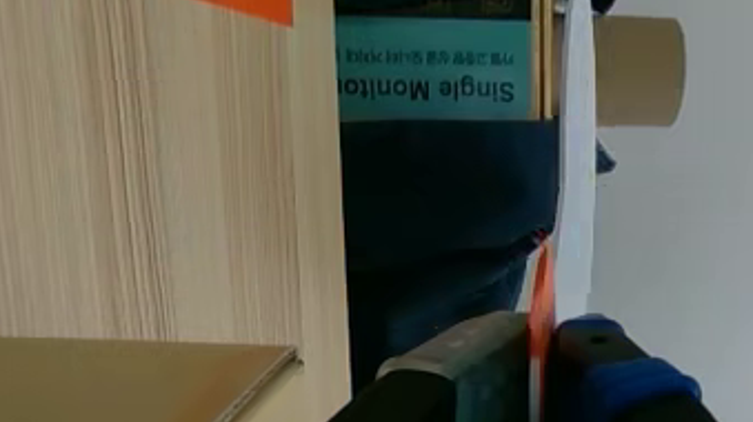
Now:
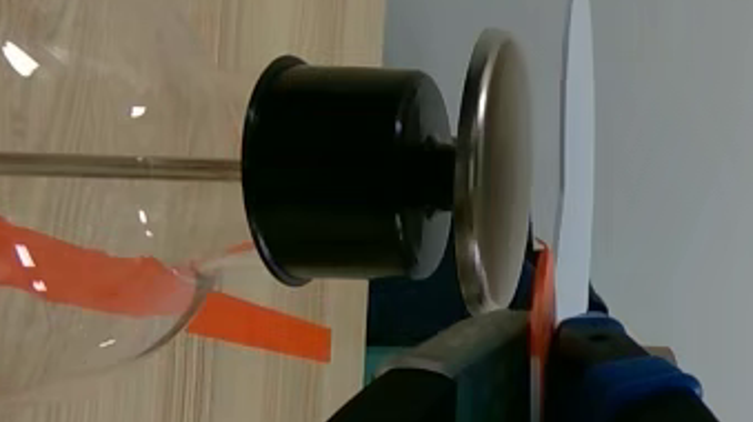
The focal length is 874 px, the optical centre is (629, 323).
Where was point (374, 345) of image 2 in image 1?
[346, 15]
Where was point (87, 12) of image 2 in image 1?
out of view
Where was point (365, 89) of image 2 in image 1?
moved
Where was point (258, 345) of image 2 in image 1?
out of view
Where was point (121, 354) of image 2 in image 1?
out of view
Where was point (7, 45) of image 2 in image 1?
out of view
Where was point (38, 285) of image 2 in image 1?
out of view
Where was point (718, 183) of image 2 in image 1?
out of view
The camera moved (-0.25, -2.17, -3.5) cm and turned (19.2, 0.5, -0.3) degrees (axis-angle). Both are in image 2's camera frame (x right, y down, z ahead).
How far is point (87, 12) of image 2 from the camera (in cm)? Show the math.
Same point in image 1: out of view, so can't triangulate
Estimated depth ≈ 27.1 cm
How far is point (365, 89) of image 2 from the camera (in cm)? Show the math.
Same point in image 1: it moved, so can't triangulate
Estimated depth ≈ 13.9 cm
